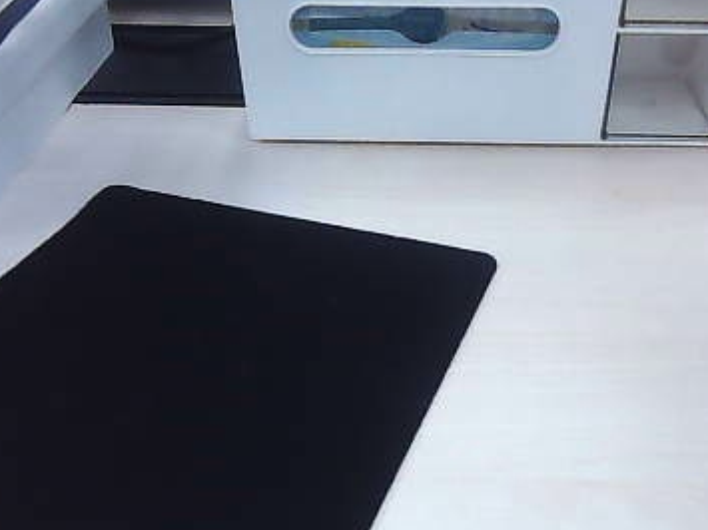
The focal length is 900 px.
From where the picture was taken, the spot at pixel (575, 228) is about 0.386 metres away.
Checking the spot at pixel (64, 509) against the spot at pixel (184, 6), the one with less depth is the spot at pixel (64, 509).
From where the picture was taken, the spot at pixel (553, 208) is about 0.399 metres away.
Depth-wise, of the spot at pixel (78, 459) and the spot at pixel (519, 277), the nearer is the spot at pixel (78, 459).
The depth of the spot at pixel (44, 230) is 0.396 metres.
